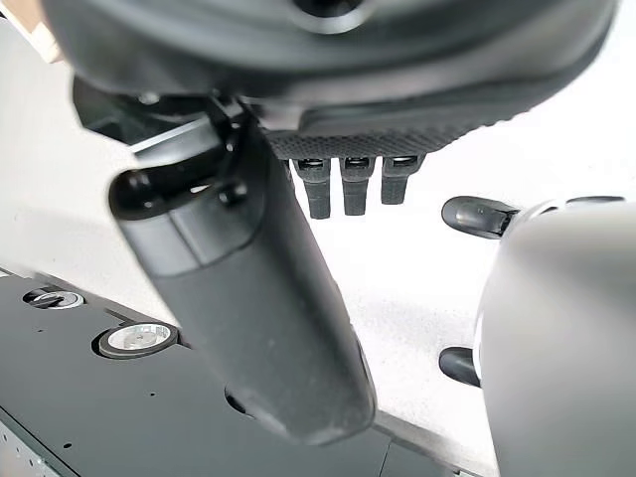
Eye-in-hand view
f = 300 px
[INFO] the surface at (300, 404) camera depth (m): 0.08
[INFO] distance from camera to the surface at (250, 297) (m): 0.07
[INFO] farther of the surface at (162, 181) and the surface at (460, 271): surface at (460, 271)
[INFO] dist the surface at (306, 38) to the surface at (244, 356) (m): 0.07
[INFO] camera depth of the surface at (617, 228) (m): 0.17
[INFO] measured depth of the surface at (306, 38) (m): 0.05
[INFO] the surface at (244, 356) z-depth (m): 0.07
[INFO] the surface at (617, 228) ↔ the surface at (460, 271) distance (m): 0.39
